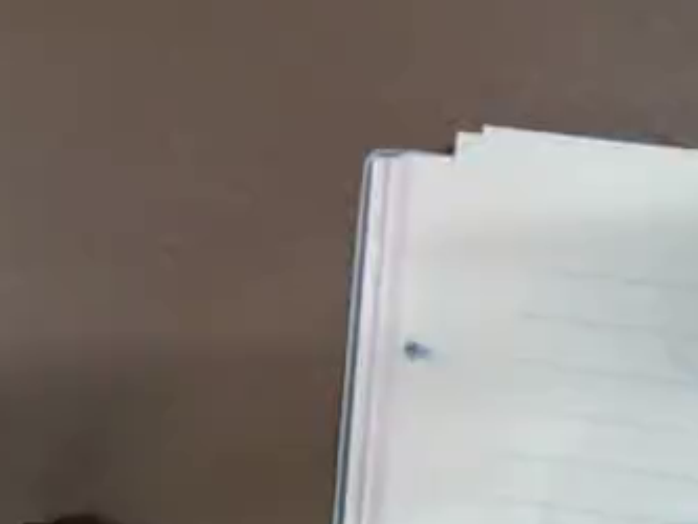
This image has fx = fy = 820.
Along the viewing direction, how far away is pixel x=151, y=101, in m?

approximately 0.151 m

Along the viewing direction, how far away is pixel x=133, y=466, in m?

approximately 0.150 m

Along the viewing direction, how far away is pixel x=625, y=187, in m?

approximately 0.137 m

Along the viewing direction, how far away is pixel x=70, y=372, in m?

approximately 0.151 m

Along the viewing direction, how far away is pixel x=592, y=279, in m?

approximately 0.138 m

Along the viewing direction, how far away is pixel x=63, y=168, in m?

approximately 0.152 m

